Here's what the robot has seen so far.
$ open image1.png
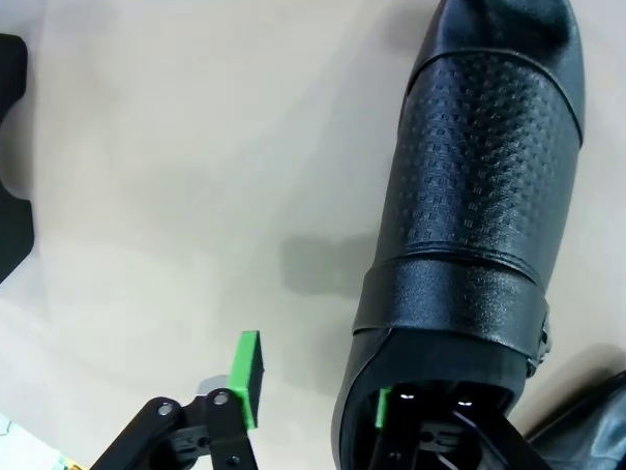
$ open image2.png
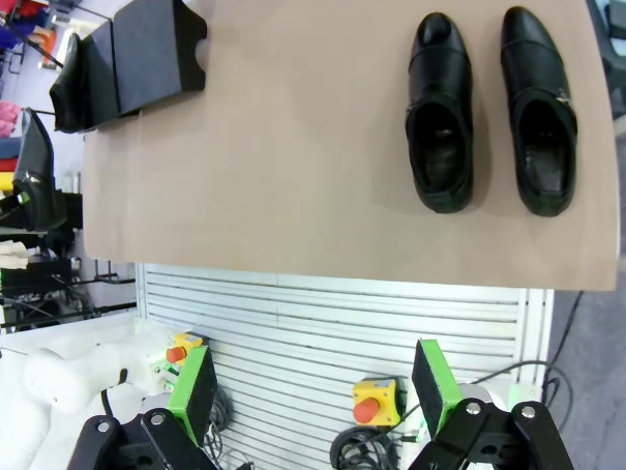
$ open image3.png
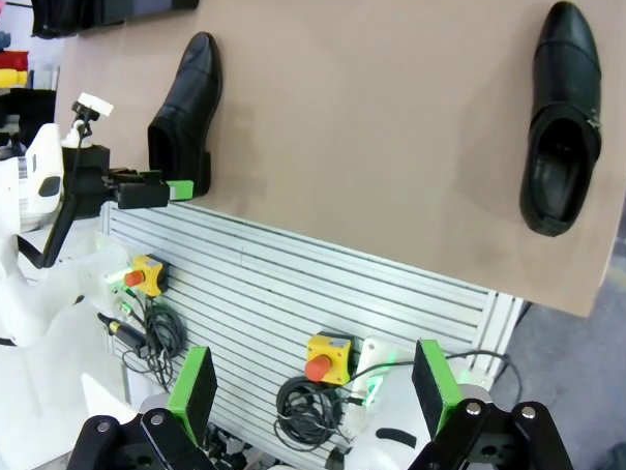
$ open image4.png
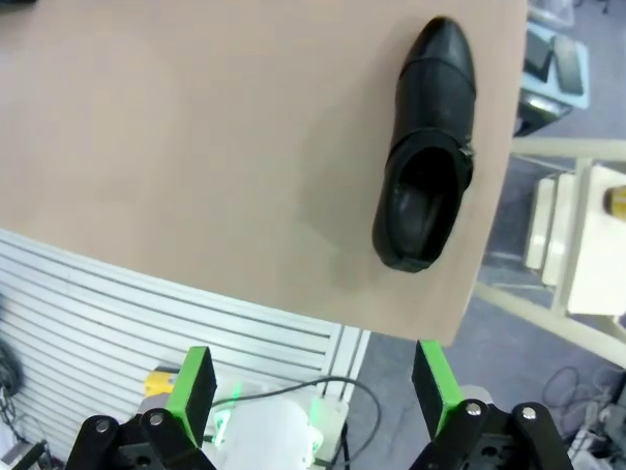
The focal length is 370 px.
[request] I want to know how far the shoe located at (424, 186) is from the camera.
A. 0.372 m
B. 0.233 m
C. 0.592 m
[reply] A.
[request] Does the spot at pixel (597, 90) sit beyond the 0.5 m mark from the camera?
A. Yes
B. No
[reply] A.
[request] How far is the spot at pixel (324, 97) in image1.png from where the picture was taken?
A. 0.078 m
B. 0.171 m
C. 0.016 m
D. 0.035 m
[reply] B.
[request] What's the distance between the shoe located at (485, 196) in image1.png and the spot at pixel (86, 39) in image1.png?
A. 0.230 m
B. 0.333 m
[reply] A.
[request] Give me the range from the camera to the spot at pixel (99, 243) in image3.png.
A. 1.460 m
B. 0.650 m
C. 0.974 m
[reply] C.
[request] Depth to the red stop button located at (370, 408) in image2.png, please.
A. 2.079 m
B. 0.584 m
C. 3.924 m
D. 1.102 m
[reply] B.
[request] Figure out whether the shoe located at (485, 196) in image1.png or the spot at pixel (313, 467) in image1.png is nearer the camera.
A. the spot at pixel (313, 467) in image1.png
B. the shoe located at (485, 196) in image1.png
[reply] B.
